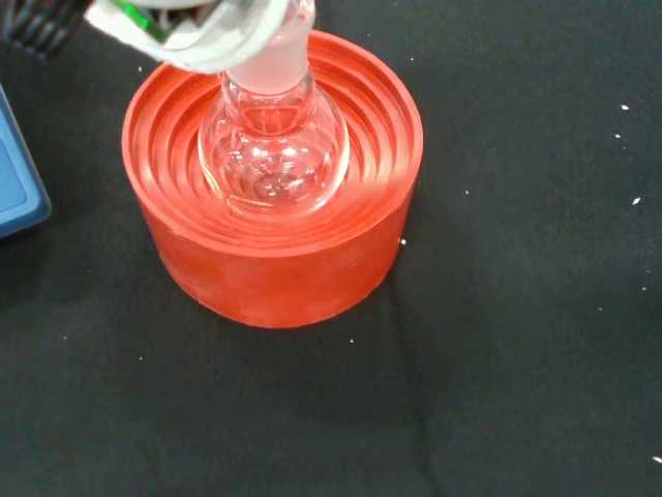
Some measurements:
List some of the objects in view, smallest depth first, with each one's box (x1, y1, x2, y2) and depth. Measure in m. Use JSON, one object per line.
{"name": "red flask stand", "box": [122, 31, 423, 328], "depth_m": 0.188}
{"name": "clear glass flask", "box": [199, 0, 350, 220], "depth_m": 0.191}
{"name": "blue plastic object", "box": [0, 86, 51, 237], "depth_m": 0.209}

